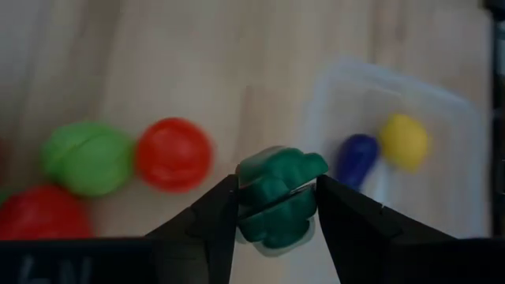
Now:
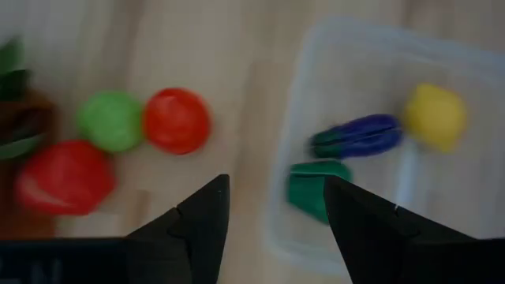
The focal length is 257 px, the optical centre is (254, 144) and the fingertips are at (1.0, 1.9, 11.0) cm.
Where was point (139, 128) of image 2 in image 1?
[126, 165]
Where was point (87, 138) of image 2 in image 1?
[58, 180]
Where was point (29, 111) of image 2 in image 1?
out of view
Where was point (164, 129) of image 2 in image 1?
[162, 163]
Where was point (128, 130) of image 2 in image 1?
[113, 168]
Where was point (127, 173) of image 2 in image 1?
[109, 219]
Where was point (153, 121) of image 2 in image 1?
[148, 154]
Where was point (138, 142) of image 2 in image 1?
[124, 181]
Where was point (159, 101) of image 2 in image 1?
[157, 132]
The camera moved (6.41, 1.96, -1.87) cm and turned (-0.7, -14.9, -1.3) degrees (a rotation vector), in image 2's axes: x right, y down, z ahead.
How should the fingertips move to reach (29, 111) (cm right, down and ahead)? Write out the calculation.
Match in image 1: out of view, so can't triangulate
Depth by eye ≈ 21.8 cm
Right of the camera ≈ -19.4 cm
Down from the camera ≈ -2.9 cm
From the fingertips = (right, down, depth) - fingertips = (-19.4, -2.9, 21.8) - (1.0, 1.9, 11.0) = (-20.4, -4.8, 10.8) cm
Would the fingertips close on that exact spot? no
